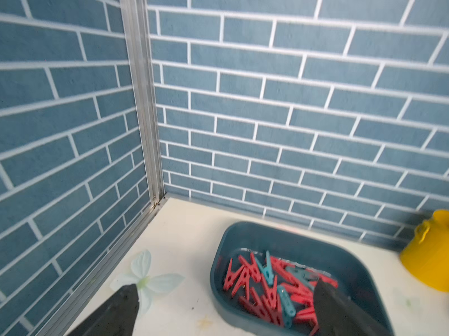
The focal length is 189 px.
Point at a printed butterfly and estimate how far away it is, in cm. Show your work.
Position in the image: (145, 276)
Opposite edges: (130, 265), (161, 296)
Span in pixels = √((161 − 130)² + (296 − 265)²) = 44 px
Real span ≈ 7.9 cm
Depth = focal length × real span ÷ span in pixels = 189 × 7.9 ÷ 44 = 33.9 cm
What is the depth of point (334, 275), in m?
0.37
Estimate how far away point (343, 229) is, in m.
0.48
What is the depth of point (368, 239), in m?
0.48
